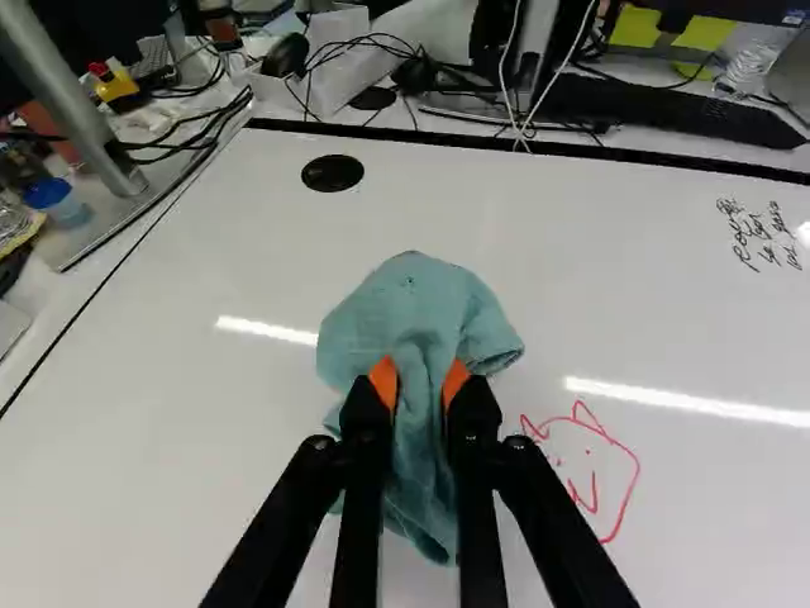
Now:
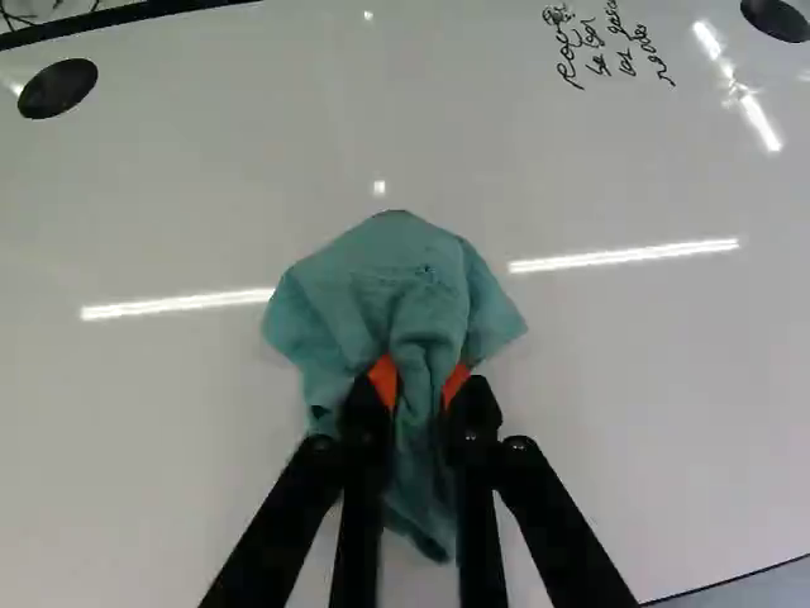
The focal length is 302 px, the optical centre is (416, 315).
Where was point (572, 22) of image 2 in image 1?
[742, 214]
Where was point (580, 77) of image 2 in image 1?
[754, 261]
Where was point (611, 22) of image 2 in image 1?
[775, 221]
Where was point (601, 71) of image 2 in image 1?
[771, 260]
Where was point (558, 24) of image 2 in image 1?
[730, 214]
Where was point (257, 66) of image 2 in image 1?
[487, 196]
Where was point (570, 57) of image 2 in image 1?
[743, 243]
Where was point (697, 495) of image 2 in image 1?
out of view
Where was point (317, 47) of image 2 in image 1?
[532, 192]
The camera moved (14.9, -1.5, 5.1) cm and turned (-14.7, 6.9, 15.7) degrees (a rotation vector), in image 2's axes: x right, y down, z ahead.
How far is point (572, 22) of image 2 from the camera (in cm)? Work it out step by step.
In image 1: (742, 214)
Lens distortion: too large to triangulate
Depth by eye ≈ 32.3 cm
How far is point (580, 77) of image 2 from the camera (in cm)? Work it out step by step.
In image 1: (754, 261)
Lens distortion: too large to triangulate
Depth by eye ≈ 29.6 cm
